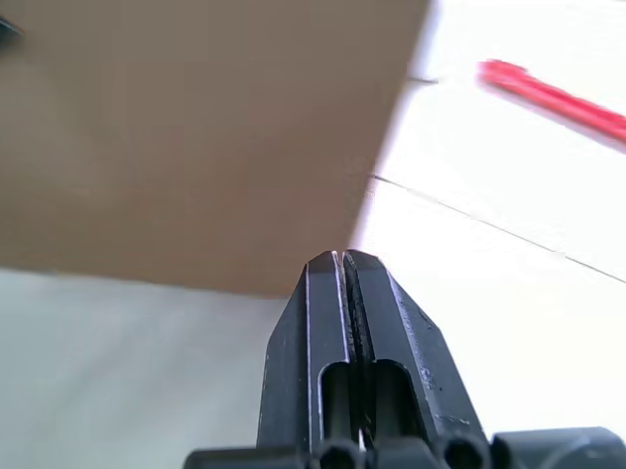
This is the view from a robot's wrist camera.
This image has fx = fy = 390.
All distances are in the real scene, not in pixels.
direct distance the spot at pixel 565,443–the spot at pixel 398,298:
3 centimeters.
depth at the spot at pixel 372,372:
6 centimeters.
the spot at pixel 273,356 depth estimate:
7 centimeters.
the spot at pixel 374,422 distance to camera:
6 centimeters.
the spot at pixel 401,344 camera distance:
6 centimeters.
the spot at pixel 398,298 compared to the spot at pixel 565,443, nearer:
The spot at pixel 565,443.
